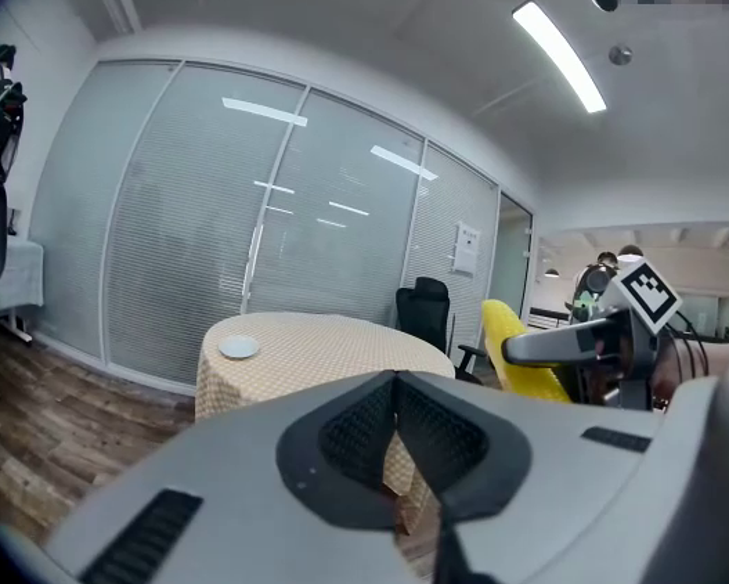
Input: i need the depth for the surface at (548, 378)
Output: Approximately 0.12 m
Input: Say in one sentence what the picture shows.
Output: The picture shows a wide-angle view over a gripper towards a cloth-covered table in an office-like room with glass partitions.
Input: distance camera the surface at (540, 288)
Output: Approximately 2.40 m
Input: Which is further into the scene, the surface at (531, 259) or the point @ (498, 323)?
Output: The surface at (531, 259)
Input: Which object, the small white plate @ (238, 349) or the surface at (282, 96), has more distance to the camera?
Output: The surface at (282, 96)
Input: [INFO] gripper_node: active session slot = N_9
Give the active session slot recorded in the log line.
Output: N_9
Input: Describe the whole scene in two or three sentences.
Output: A gripper with dark textured fingers fills the foreground, facing a round table with a checked cloth and a plate on it. Behind the table are a black office chair and a wall of glass panels with blinds. On the right, another gripper with a black-and-white square marker is near a bright yellow object.
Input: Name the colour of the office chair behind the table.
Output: Black
